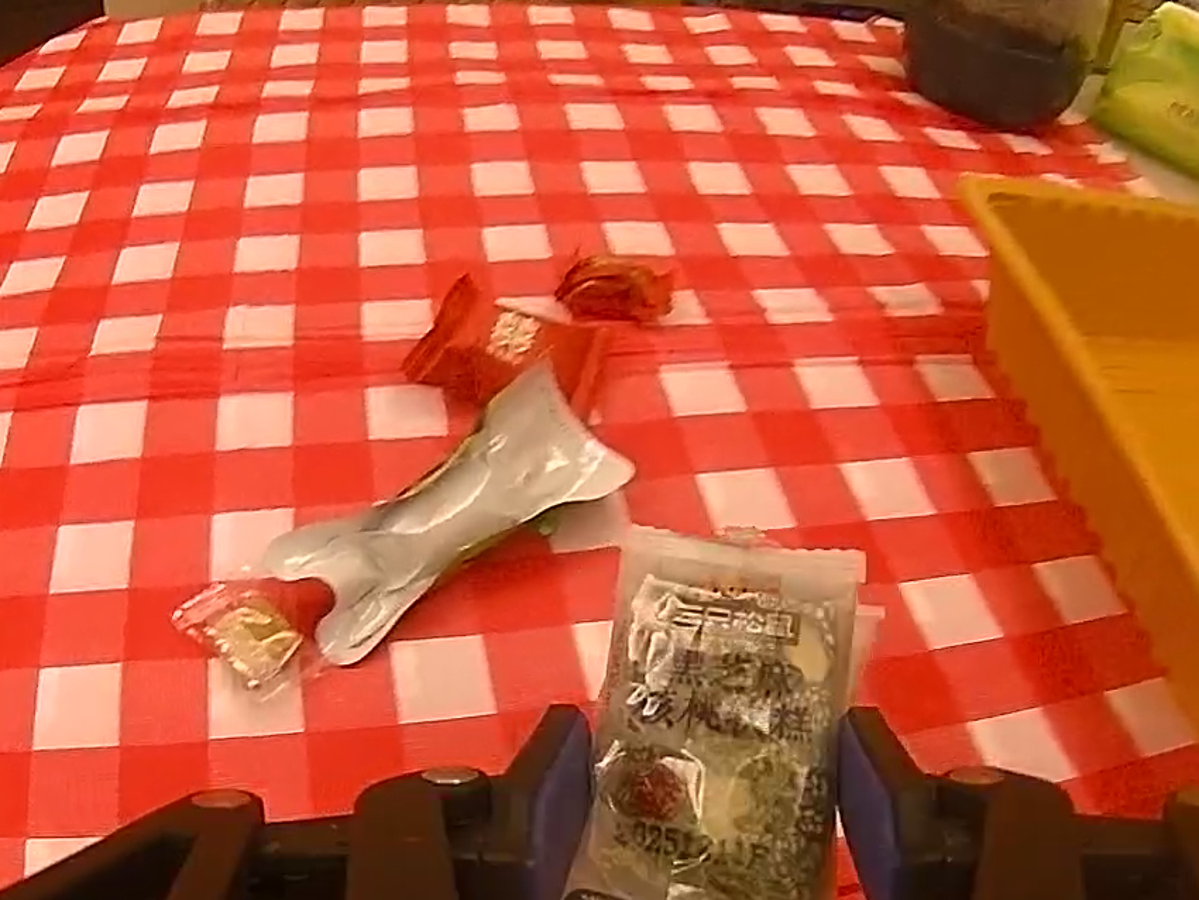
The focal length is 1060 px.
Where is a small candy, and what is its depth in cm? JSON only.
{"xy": [600, 284], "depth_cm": 41.0}
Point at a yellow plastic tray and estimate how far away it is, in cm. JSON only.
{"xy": [1195, 367], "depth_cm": 47.7}
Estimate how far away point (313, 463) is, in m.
0.337
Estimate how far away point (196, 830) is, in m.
0.085
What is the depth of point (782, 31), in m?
0.683
